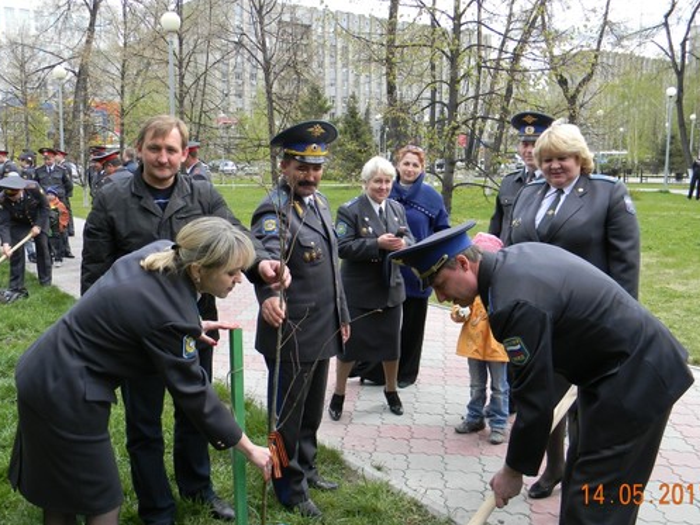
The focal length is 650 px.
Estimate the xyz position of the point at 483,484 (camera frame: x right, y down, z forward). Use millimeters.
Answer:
(766, 1275, 3760)

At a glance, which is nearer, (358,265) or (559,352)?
(559,352)

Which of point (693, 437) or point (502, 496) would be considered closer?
point (502, 496)

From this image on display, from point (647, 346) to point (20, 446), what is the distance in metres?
2.21

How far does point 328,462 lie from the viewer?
12.9ft

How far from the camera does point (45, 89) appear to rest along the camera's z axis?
29.5 m

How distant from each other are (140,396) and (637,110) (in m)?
53.9

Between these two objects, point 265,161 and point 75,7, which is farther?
point 75,7

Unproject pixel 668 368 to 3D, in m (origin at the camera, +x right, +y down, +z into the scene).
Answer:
(1.04, 0.35, 2.15)

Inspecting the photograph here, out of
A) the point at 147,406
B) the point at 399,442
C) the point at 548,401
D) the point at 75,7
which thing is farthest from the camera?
the point at 75,7

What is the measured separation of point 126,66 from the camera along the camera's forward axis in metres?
18.9

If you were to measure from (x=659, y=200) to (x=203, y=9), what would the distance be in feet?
56.8

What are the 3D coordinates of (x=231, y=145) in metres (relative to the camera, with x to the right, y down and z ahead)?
(-2.22, -2.19, 11.99)

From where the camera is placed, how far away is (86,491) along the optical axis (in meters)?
2.22

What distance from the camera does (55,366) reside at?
2175 mm

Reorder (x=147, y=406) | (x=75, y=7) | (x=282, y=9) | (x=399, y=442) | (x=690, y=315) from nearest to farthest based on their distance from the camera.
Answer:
(x=147, y=406) < (x=399, y=442) < (x=690, y=315) < (x=282, y=9) < (x=75, y=7)

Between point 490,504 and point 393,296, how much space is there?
2154mm

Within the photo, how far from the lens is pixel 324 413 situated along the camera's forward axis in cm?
478

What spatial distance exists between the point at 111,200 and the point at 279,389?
4.14ft

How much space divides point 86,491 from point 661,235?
14087 millimetres

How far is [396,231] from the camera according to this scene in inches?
178

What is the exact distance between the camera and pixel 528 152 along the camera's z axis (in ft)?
14.8

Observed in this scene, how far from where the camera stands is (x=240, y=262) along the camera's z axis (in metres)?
2.25
